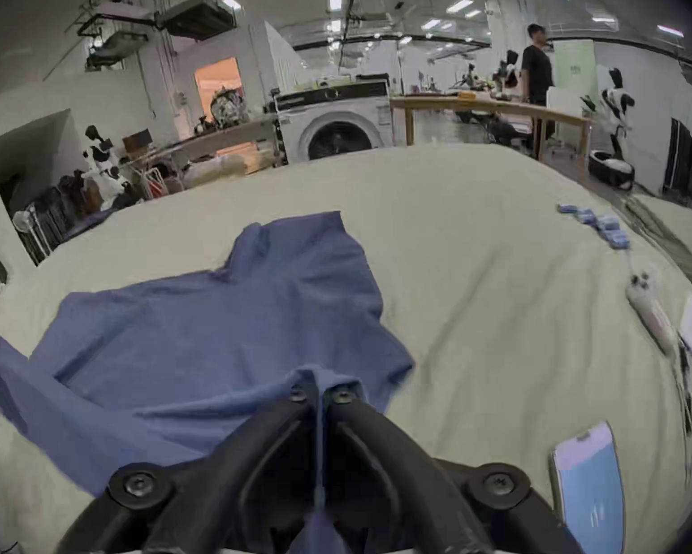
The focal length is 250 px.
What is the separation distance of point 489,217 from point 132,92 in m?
6.929

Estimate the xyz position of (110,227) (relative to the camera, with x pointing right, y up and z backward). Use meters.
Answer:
(-0.873, 0.180, -0.664)

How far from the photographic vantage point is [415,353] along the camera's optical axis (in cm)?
22.6

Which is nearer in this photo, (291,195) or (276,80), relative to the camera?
(291,195)

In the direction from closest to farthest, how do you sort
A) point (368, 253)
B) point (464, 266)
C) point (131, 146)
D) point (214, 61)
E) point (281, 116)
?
point (464, 266)
point (368, 253)
point (281, 116)
point (131, 146)
point (214, 61)

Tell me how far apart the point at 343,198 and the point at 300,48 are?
27.236 ft

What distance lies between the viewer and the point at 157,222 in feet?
1.972

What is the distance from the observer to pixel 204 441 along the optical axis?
165mm

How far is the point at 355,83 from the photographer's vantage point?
103.6 centimetres

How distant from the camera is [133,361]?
0.227 metres

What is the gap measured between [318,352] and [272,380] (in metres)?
0.049

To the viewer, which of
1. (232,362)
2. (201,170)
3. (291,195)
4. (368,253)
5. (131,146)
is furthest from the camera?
(131,146)

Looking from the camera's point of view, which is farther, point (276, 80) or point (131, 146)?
point (276, 80)

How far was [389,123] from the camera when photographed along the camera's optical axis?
116.8 centimetres

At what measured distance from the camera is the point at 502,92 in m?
2.886

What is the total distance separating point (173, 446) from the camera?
0.158m

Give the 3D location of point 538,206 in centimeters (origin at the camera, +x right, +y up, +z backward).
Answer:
(39.1, 13.5, -41.1)

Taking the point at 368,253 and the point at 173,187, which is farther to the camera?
the point at 173,187

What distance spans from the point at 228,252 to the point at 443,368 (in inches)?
14.54

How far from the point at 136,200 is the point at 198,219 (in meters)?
3.534

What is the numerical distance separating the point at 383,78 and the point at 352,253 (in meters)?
1.238

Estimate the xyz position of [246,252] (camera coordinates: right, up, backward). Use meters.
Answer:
(-0.140, 0.035, -0.339)

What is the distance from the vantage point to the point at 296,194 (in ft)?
1.876
